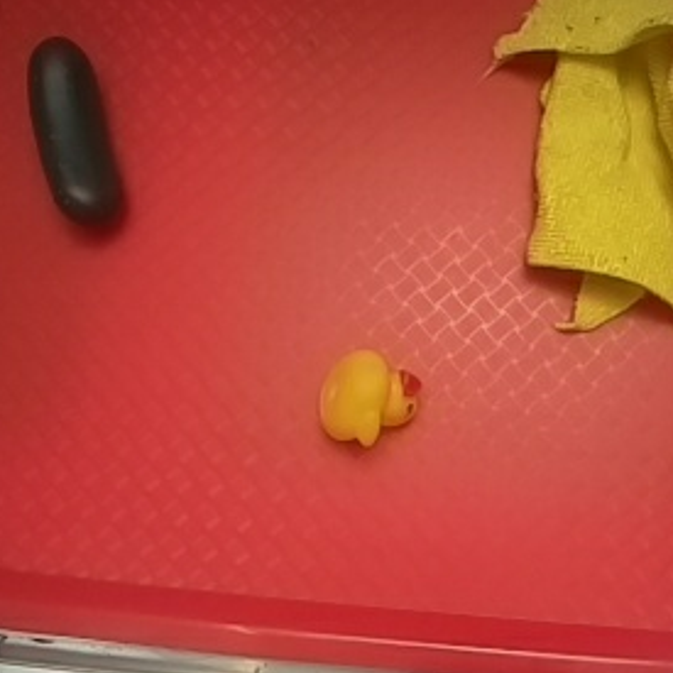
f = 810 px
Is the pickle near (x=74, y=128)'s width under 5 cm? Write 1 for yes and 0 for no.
1
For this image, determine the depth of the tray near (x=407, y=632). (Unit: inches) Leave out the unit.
11.3
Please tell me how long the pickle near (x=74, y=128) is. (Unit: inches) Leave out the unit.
2.9
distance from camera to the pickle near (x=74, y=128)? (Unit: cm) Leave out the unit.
29.5
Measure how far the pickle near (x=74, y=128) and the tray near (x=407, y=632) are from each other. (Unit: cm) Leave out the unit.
22.3
